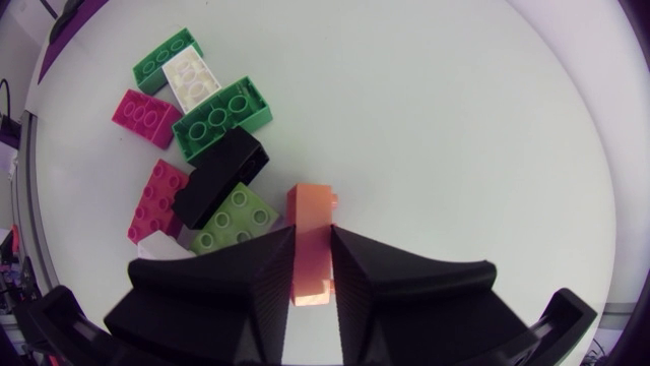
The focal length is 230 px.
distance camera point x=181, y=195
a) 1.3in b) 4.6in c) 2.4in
b
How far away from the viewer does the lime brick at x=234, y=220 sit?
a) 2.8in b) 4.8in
b
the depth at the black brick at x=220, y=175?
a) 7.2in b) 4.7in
b
